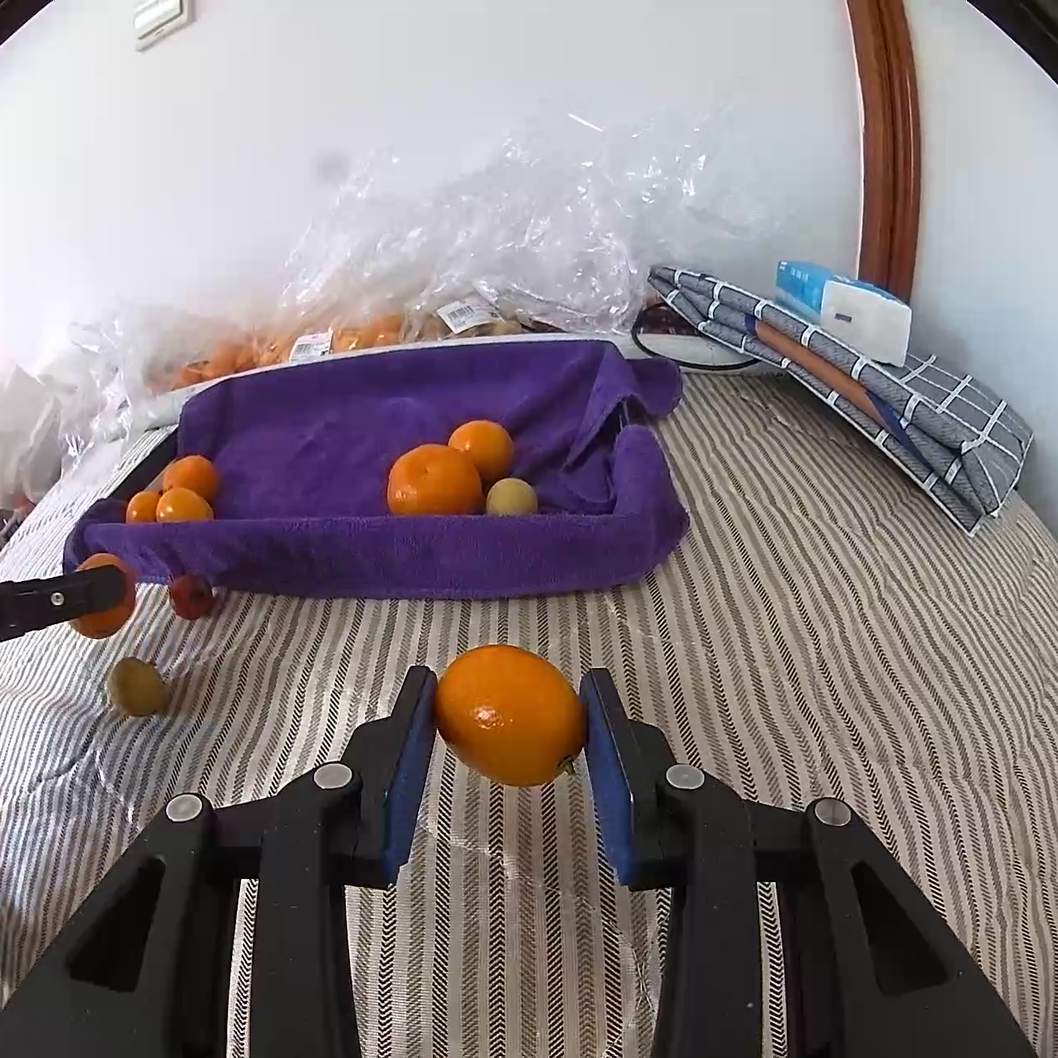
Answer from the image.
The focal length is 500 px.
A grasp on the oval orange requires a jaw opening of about 36 mm.
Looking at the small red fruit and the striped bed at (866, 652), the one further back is the small red fruit.
